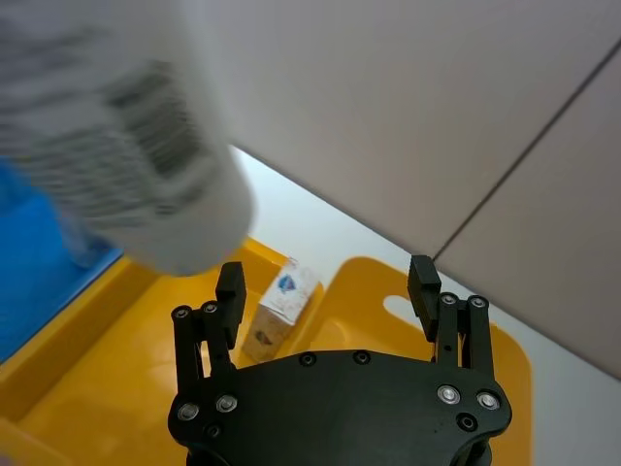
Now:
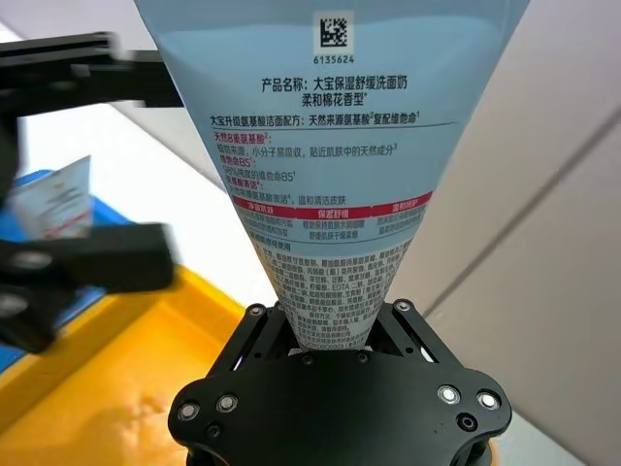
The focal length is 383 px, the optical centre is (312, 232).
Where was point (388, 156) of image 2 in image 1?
out of view
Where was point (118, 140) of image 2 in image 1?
hidden
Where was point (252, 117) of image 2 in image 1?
moved
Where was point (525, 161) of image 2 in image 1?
[547, 73]
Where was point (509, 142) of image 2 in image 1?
[531, 53]
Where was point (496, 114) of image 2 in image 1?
[516, 24]
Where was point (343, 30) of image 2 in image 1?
out of view
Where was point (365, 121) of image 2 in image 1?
out of view
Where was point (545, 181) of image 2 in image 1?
[569, 91]
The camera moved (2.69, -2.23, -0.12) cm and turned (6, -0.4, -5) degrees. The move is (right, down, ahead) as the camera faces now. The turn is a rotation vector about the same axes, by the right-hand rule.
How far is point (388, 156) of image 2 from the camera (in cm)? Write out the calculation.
In image 1: out of view, so can't triangulate
Depth by eye ≈ 7.5 cm
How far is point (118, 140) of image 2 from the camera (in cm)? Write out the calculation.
In image 1: hidden, so can't triangulate
Depth by eye ≈ 59.2 cm
